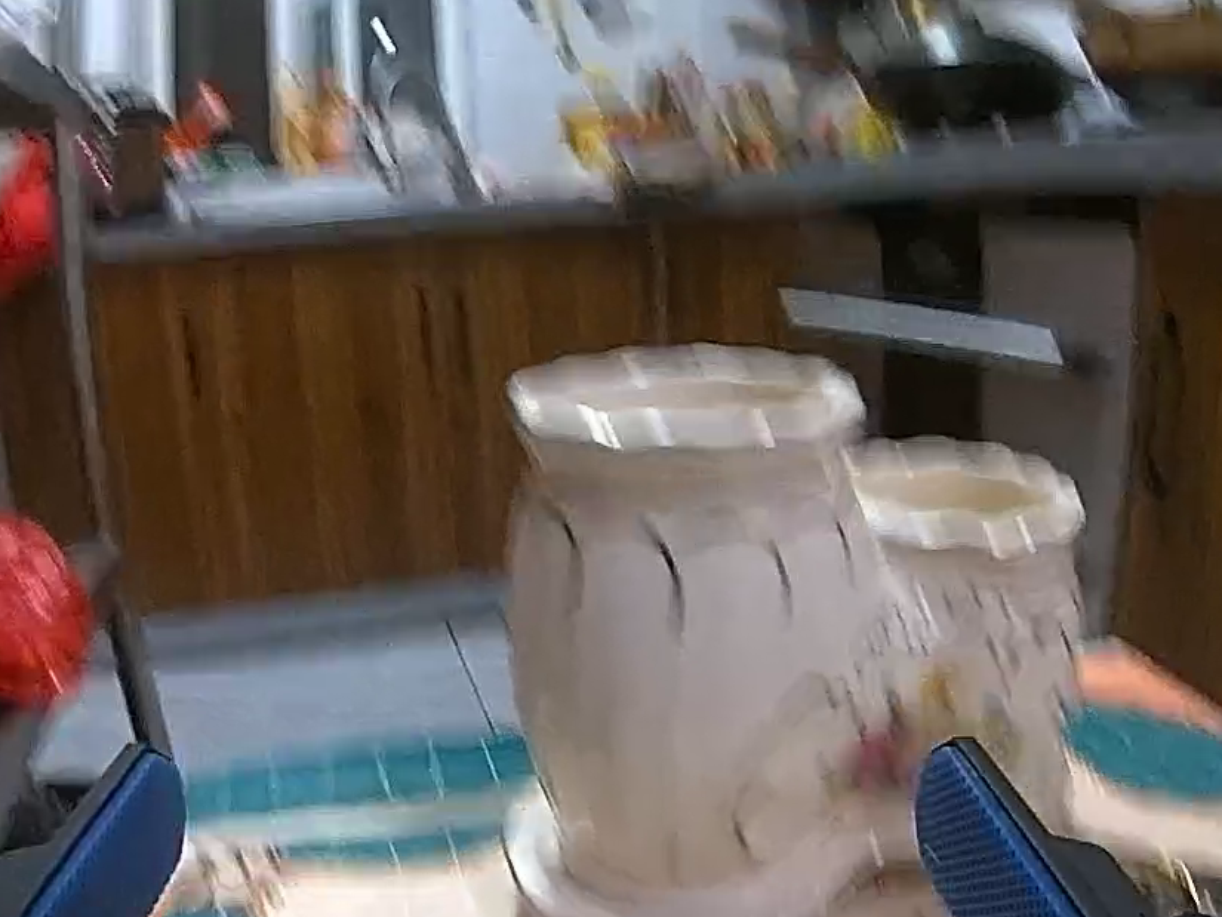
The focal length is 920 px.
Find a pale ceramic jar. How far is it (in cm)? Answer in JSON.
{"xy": [713, 631], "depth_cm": 18.6}
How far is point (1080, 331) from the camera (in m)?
0.686
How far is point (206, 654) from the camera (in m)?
1.564
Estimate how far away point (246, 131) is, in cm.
196.8
